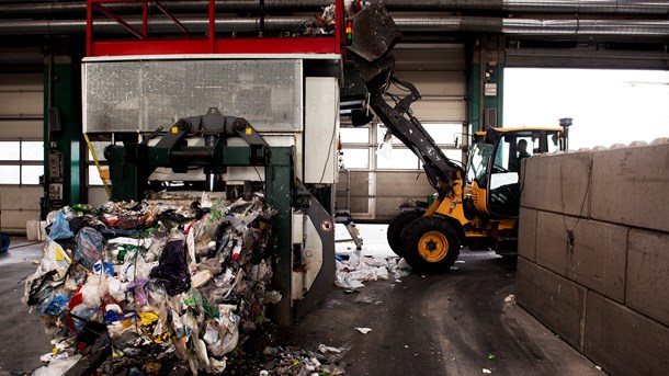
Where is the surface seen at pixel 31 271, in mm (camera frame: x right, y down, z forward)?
(-5049, 1388, 7180)

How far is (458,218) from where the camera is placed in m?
7.59

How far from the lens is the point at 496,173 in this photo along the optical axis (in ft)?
23.6

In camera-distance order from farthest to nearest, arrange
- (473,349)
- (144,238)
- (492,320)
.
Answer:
(492,320) > (473,349) > (144,238)

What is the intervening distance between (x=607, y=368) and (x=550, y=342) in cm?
70

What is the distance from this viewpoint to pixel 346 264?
7.32 m

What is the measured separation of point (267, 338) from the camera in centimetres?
385

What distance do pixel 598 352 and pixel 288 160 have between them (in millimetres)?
3064

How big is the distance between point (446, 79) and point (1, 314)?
36.1ft

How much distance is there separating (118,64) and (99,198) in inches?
360

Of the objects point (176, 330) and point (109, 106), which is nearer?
point (176, 330)

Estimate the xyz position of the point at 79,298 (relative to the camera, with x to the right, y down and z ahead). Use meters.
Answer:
(-1.35, 0.59, 2.29)

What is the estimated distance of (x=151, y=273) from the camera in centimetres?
237

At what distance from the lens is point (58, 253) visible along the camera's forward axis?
2439mm

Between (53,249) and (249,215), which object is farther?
(249,215)

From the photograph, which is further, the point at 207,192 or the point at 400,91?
the point at 400,91

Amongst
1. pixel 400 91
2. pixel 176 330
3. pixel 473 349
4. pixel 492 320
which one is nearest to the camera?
pixel 176 330

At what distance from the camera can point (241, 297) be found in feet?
9.00

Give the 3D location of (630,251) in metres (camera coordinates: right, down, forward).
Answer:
(2.20, 0.47, 3.20)

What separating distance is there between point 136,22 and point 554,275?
33.1ft

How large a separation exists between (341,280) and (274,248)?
110 inches

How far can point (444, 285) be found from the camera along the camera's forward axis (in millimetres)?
6375

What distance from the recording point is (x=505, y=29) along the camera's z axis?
1000 cm
